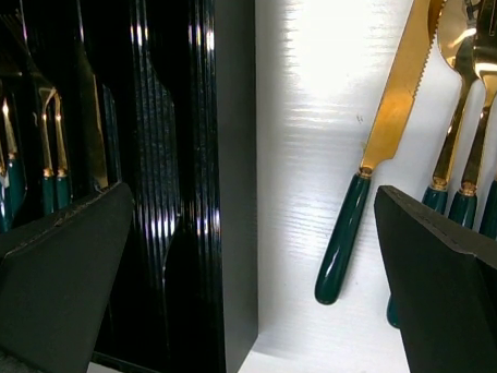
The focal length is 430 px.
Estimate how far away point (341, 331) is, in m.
0.26
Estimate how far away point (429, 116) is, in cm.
21.2
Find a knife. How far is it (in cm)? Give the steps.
Pixel: (422, 24)
Endpoints: (375, 121), (402, 130)
Size in pixels = √((402 - 375)² + (130 - 121)²) = 28 px
True size ≈ 1.4 cm
Depth = focal length · true size / size in pixels = 430 · 1.4 / 28 = 21.5 cm
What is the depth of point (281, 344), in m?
0.28
